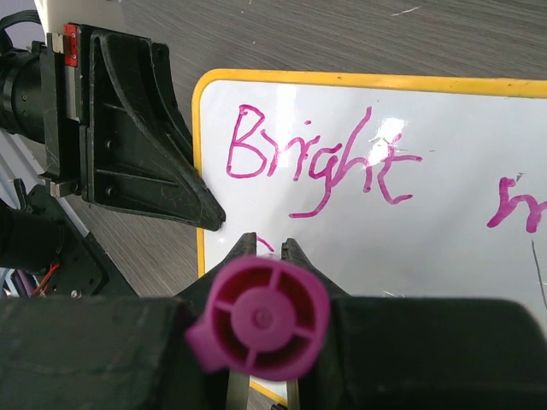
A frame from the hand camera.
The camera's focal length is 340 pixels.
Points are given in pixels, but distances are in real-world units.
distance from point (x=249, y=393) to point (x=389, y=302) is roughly 10 inches
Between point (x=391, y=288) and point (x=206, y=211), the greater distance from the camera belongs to point (x=206, y=211).
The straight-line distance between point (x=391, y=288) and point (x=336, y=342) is 5 inches.
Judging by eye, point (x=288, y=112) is 6 inches from the camera.
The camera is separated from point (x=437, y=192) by 5 inches.
